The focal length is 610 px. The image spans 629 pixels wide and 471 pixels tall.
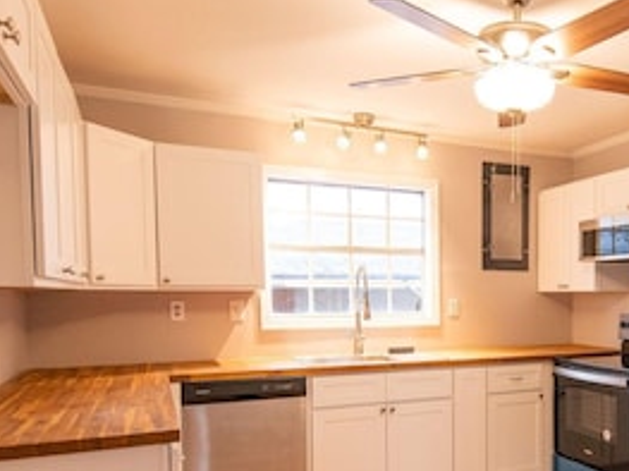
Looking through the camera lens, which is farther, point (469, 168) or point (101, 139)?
point (469, 168)

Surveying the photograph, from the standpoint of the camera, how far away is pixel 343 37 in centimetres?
290

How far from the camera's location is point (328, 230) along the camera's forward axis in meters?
4.20

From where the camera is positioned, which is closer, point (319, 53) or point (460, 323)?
point (319, 53)

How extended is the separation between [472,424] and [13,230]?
8.47 feet

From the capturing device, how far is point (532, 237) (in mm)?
4437

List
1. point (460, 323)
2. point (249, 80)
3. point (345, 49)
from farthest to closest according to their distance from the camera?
point (460, 323), point (249, 80), point (345, 49)

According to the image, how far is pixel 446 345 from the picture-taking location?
421 centimetres

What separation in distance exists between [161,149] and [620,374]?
109 inches

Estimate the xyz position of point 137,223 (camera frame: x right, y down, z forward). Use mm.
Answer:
(-830, -27, 3500)

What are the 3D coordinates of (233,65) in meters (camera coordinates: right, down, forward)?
(-0.33, -0.81, 3.41)

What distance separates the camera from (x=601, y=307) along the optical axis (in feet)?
13.5

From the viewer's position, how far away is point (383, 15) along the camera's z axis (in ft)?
8.69

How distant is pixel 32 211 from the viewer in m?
2.08

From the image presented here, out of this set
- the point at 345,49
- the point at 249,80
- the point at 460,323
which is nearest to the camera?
the point at 345,49

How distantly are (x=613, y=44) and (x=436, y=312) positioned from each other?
2169 mm

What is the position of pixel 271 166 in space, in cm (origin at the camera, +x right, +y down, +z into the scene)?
(-20, -40, 408)

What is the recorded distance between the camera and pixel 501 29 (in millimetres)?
2227

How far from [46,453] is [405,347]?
261 cm

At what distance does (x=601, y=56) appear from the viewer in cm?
279

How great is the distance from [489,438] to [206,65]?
2590 millimetres

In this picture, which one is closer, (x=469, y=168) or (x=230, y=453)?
(x=230, y=453)

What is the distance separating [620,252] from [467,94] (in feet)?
4.28
